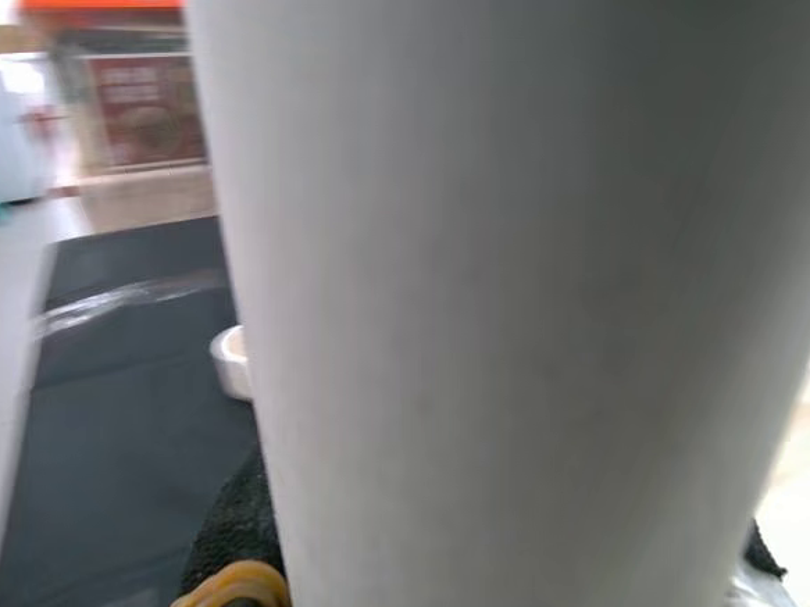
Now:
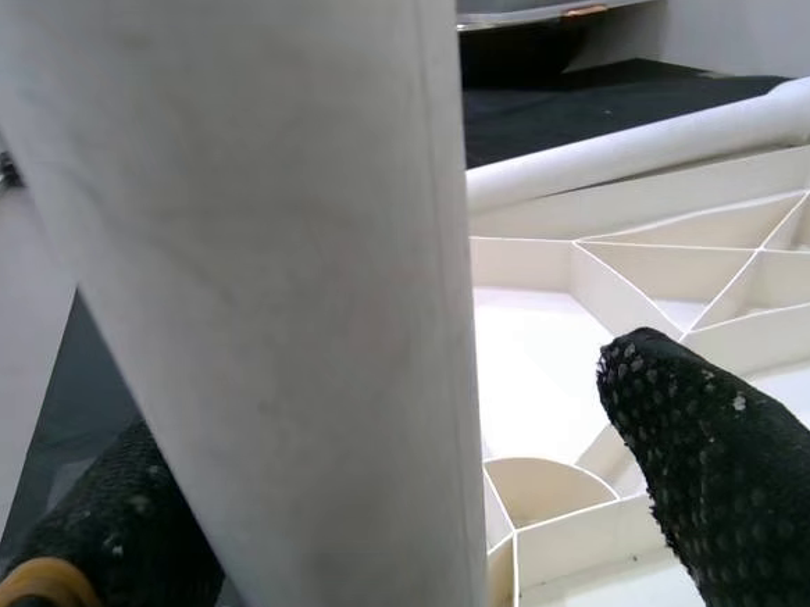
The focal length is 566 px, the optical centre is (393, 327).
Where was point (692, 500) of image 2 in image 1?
on the gripper
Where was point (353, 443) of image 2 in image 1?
out of view
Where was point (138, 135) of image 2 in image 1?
out of view
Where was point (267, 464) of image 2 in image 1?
out of view
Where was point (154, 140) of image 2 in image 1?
out of view
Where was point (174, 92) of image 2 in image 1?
out of view
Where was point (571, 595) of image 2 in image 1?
out of view
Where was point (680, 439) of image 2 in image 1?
on the gripper
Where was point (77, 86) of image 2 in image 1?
out of view
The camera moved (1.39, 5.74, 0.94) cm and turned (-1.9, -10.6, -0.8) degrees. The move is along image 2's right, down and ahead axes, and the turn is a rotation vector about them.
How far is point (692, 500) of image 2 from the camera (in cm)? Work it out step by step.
In image 1: it moves with the camera, so can't triangulate
Depth ≈ 7.3 cm
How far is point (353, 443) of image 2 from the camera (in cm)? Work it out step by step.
In image 1: out of view, so can't triangulate
Depth ≈ 5.5 cm
